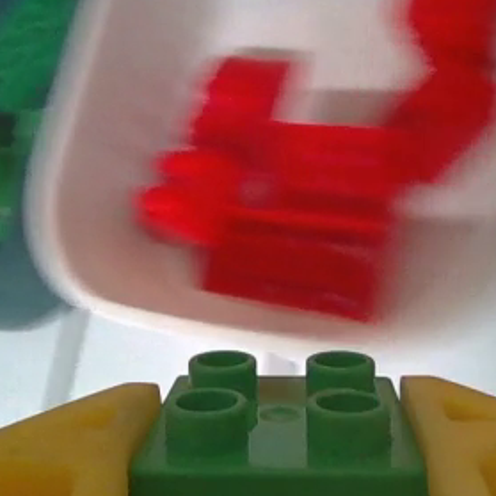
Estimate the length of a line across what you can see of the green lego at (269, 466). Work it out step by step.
Physical size ~ 3.0 cm
Edge pixels: (132, 466), (424, 466)
Size in the image = 424 - 132 = 292 px
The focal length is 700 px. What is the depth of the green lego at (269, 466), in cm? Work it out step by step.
Depth = focal length * physical size / size in the image = 700 * 3.0 / 292 = 7.2 cm
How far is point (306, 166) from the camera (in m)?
0.245
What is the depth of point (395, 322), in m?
0.235
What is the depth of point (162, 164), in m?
0.264
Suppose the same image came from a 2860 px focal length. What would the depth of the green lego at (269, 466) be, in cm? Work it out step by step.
Depth = focal length * physical size / size in the image = 2860 * 3.0 / 292 = 29.4 cm
